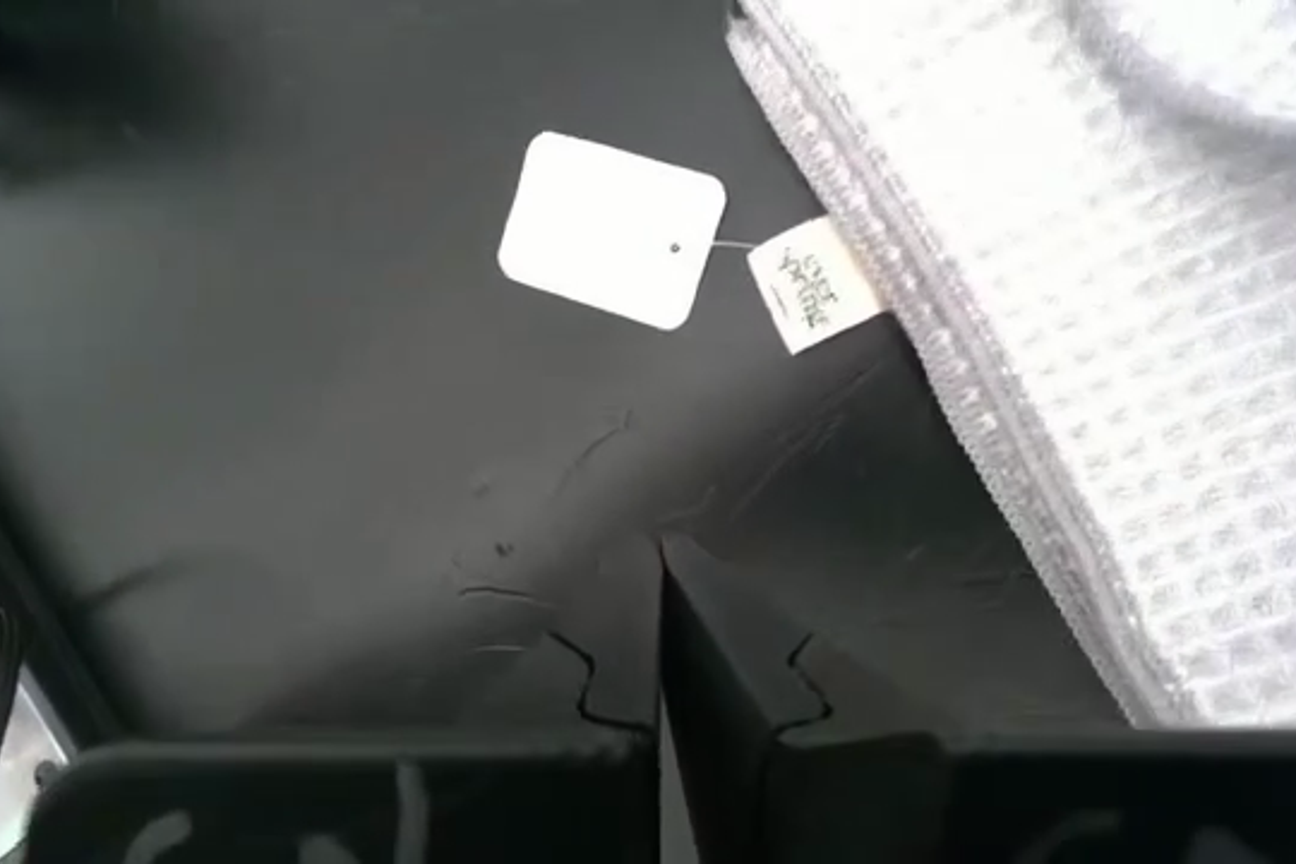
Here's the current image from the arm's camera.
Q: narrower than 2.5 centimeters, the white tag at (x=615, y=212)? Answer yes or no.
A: no
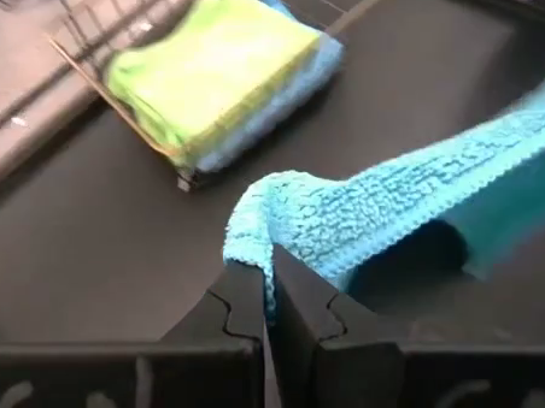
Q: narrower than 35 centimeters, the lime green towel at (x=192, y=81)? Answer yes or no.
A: yes
